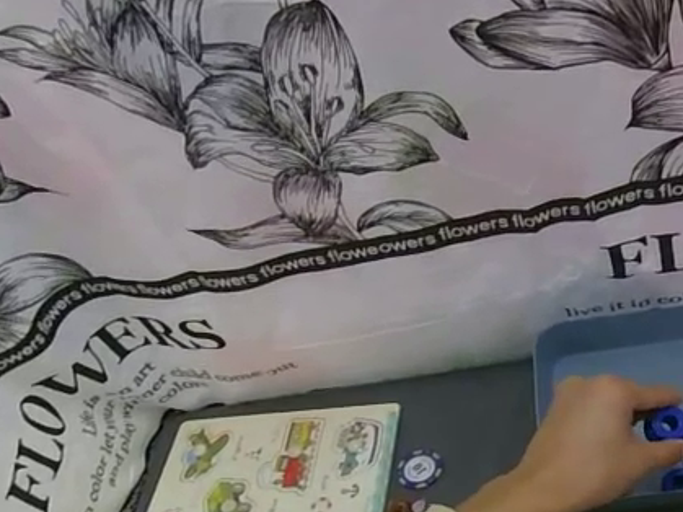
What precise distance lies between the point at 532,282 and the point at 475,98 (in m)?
0.172

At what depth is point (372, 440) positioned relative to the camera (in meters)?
0.682

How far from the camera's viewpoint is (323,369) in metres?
0.715

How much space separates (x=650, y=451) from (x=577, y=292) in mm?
208

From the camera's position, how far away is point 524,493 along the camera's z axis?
0.416 m

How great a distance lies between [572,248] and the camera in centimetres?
57.8

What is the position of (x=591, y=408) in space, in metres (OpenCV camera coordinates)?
(0.144, 0.097, 0.439)

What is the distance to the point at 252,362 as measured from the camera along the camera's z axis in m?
0.718

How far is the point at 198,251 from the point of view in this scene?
0.628 metres

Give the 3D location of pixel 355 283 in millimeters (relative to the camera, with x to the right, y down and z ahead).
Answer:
(11, 23, 626)

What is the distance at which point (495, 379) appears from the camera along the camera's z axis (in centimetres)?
70.0

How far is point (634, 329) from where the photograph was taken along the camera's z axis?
65.4cm

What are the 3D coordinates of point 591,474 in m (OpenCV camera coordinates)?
(0.139, 0.135, 0.419)

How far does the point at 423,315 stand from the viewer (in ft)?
2.104
